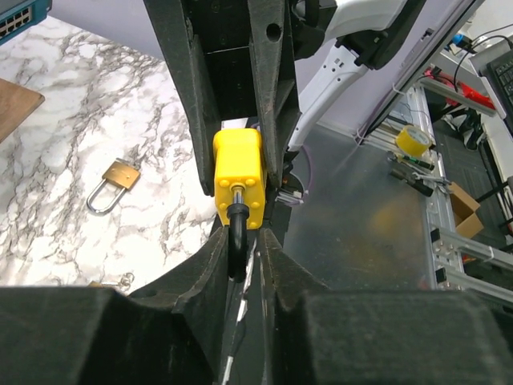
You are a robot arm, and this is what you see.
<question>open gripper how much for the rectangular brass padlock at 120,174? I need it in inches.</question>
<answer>Best guess: 2.3 in.</answer>
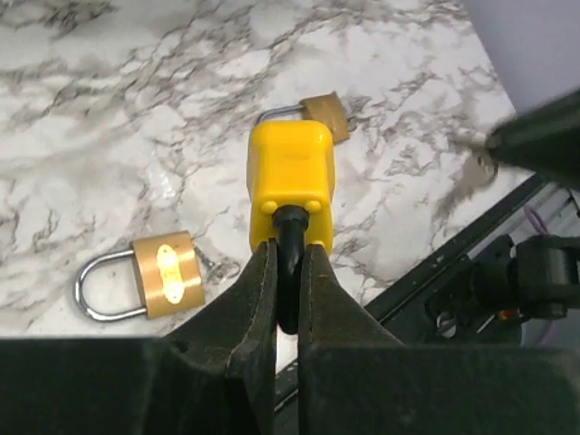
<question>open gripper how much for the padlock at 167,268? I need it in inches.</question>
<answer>Best guess: 2.2 in.</answer>
